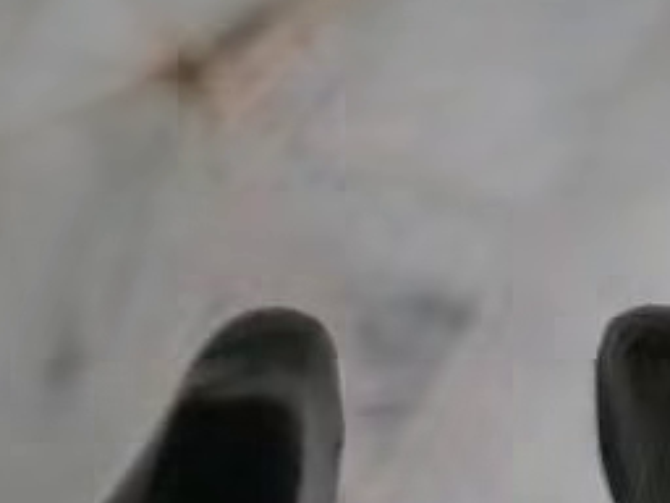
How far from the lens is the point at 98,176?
0.78 metres

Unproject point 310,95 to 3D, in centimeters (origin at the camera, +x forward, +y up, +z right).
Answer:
(78.5, 11.4, -1.9)

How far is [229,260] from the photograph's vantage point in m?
0.74

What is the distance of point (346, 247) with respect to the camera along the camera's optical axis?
2.433ft

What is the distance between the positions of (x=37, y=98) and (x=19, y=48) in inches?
1.74

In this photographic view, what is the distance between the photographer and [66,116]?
0.80m

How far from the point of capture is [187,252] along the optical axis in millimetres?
749

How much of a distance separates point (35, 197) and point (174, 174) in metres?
0.11

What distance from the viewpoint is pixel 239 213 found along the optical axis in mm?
756

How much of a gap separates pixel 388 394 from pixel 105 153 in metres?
0.28

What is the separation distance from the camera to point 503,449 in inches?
26.88

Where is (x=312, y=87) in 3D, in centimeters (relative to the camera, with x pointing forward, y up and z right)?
(78.8, 12.0, -1.7)

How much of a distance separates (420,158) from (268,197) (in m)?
0.11

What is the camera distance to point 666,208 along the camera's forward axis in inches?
30.21

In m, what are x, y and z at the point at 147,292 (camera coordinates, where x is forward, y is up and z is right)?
(0.743, -0.030, -0.132)

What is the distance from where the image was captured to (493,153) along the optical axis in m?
0.77

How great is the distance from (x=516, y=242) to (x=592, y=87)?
0.14m
